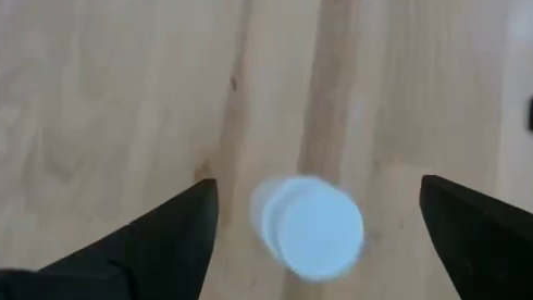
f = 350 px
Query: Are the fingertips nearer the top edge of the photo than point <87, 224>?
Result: Yes.
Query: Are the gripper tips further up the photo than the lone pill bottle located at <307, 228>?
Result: Yes.
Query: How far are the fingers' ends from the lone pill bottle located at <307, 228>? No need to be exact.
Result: It's 4 cm.
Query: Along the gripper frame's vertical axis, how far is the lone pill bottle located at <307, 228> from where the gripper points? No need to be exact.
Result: You'd move 3 cm down.
